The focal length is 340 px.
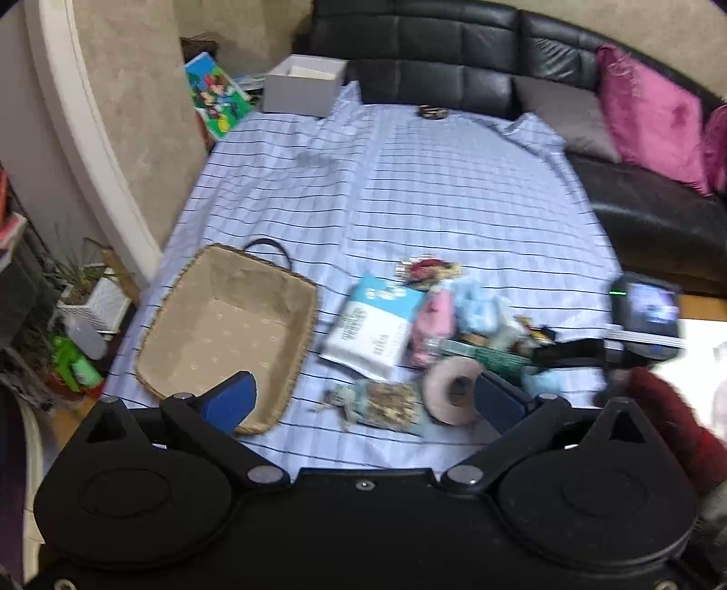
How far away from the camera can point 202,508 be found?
0.046 metres

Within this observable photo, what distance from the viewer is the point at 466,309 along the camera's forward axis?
45.0cm

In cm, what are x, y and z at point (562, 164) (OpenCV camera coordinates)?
(58.0, -39.2, 83.3)

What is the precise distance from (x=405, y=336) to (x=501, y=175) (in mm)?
520

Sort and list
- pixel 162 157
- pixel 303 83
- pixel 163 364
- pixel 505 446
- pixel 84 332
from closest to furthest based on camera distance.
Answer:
pixel 505 446, pixel 163 364, pixel 84 332, pixel 162 157, pixel 303 83

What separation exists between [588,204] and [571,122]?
40.3cm

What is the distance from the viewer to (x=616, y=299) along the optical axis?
0.695ft

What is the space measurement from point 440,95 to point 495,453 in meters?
1.313

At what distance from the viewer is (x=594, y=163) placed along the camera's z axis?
0.868 meters

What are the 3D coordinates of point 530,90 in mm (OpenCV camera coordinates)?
(590, -742, 960)

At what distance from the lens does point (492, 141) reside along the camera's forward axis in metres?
0.877

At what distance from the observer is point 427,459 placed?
0.379m

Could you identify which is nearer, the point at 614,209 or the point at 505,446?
the point at 505,446

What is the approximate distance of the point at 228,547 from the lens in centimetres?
4.0

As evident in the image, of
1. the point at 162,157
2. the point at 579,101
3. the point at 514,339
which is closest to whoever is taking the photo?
the point at 514,339

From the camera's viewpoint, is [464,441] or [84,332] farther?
[84,332]

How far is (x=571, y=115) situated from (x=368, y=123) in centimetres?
73.9

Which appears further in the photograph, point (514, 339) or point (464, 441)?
point (514, 339)

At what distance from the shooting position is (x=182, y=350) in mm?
404

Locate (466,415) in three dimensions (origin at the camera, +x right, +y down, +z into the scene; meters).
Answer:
(0.125, 0.150, 0.396)

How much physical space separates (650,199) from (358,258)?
954 mm

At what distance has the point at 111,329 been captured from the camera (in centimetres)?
60.3

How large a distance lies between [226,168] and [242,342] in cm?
52.6
